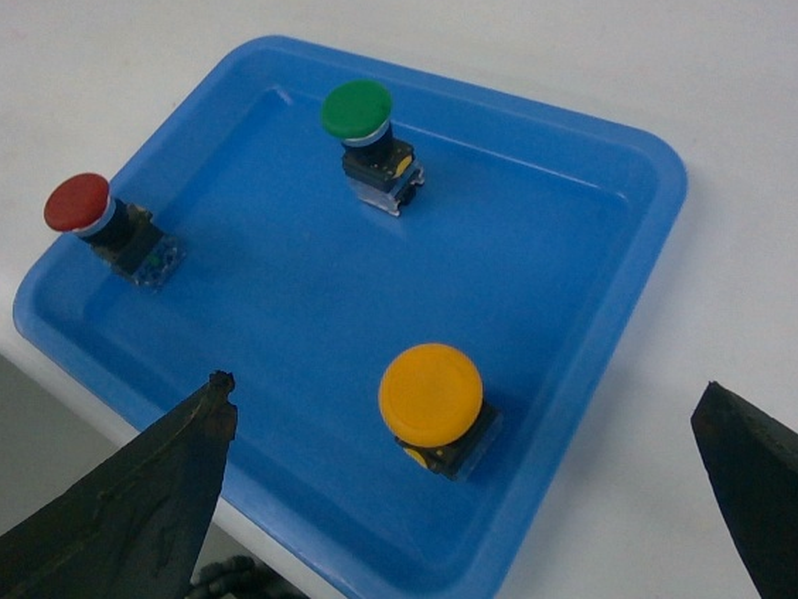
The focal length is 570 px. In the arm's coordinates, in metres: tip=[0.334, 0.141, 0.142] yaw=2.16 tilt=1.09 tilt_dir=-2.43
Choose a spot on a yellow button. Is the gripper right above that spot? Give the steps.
Yellow button: at (433, 408)
Going straight down, the gripper lands at: (521, 523)
Offset right in the image ≈ -0.026 m
Offset up in the image ≈ 0.033 m
Image right, in the arm's axes = (cos(yaw), sin(yaw)) = (cos(2.16), sin(2.16)) = (-0.556, 0.831)
Image up, in the arm's axes = (-sin(yaw), cos(yaw)) = (-0.831, -0.556)
Move = offset right × image right + offset up × image up = -0.026 × (-0.556, 0.831) + 0.033 × (-0.831, -0.556) = (-0.013, -0.040) m
New position = tip + move = (0.334, 0.141) + (-0.013, -0.040) = (0.321, 0.101) m
Distance to move = √((-0.013)² + (-0.040)²) = 0.042 m
Lined up (within 0.02 m)? 0.042 ≥ 0.02, so no
